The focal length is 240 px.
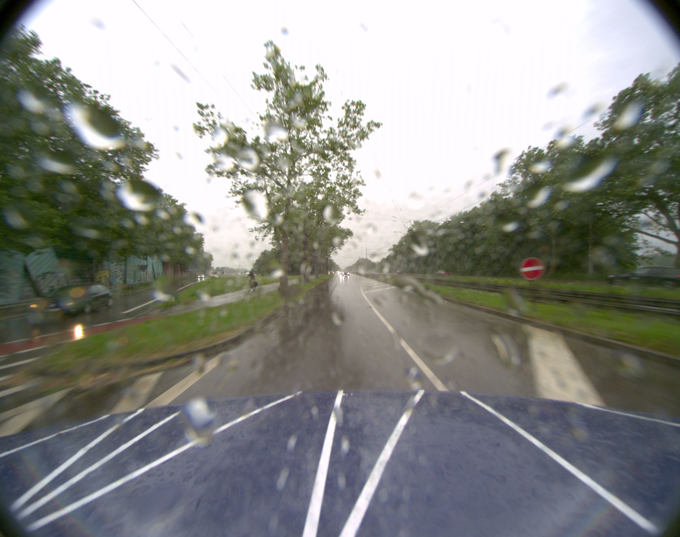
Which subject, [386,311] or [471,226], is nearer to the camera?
[386,311]

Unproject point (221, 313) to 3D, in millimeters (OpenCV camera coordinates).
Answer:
(-4905, 1742, 9793)

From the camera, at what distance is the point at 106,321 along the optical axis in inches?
410

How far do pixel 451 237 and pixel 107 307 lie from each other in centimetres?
6056

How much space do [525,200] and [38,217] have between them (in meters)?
44.5

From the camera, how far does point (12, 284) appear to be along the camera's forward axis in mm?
13789

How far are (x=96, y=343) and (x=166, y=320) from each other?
9.02 ft

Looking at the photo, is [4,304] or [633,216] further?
[633,216]

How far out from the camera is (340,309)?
1002 centimetres

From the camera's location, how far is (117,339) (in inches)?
242

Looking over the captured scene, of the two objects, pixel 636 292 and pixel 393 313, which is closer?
pixel 393 313

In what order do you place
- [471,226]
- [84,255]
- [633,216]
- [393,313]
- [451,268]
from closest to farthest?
[393,313]
[84,255]
[633,216]
[471,226]
[451,268]

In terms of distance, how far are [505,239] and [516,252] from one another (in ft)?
11.6

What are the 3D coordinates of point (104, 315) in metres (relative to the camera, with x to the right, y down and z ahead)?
(-12.05, 2.23, 12.16)

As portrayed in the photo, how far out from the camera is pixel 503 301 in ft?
29.1

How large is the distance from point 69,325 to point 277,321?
1054 centimetres

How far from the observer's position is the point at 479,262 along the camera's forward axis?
156 ft

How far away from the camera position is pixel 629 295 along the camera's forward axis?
10.7 m

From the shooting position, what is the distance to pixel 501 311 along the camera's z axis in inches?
288

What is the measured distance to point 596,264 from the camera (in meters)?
32.5

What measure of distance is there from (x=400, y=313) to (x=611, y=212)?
35.6 metres

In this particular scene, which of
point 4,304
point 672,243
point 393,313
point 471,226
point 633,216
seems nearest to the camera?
point 393,313

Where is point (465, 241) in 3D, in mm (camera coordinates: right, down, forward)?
(25853, -6064, 49610)
